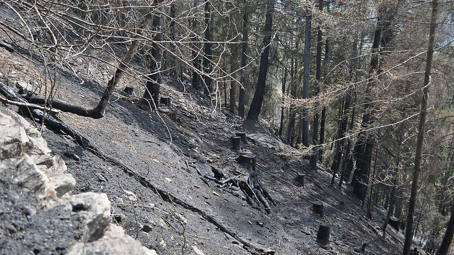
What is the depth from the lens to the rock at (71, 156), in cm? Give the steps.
Edge pixels: (64, 152), (80, 159)
Physical size across the line of sight ~ 22.4 cm
Size in the image = sqrt((80 - 64)**2 + (159 - 152)**2) = 17 px
Focal length ~ 330 px
Distance = focal length * physical size / size in the image = 330 * 22.4 / 17 = 434.8 cm
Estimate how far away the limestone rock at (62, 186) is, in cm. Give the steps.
Edge pixels: (56, 173), (66, 193)
Physical size across the line of sight ~ 18.6 cm
Size in the image = sqrt((66 - 56)**2 + (193 - 173)**2) = 22 px
Distance = focal length * physical size / size in the image = 330 * 18.6 / 22 = 279.0 cm
